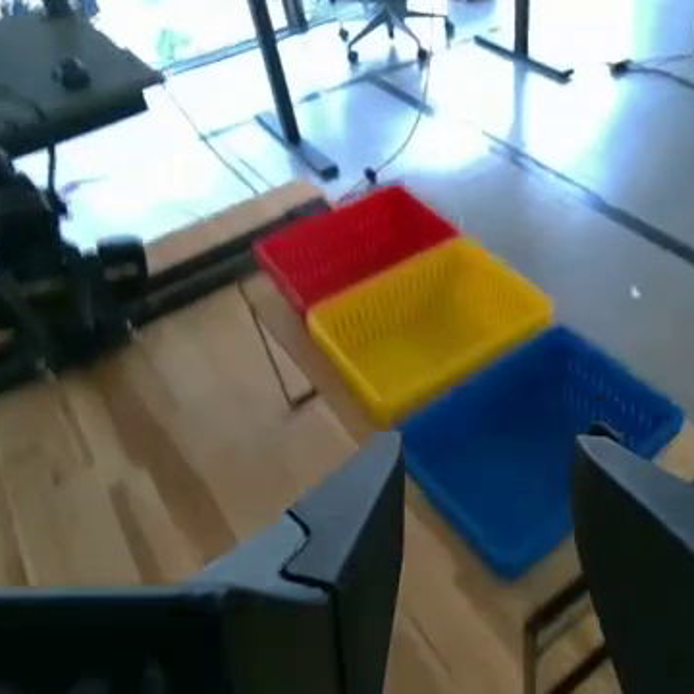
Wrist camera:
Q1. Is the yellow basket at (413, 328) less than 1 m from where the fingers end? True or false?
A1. True.

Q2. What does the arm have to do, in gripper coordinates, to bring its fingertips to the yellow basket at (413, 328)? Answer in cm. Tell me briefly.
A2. Move 2.7 cm left, 11.6 cm down and 41.4 cm forward.

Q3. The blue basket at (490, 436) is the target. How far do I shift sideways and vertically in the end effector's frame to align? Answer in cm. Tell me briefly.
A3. Shift 3.1 cm right and 16.4 cm down.

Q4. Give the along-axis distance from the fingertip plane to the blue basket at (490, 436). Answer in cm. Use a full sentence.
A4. The remaining forward travel before the fingers are even with the blue basket at (490, 436) is 31.1 cm.

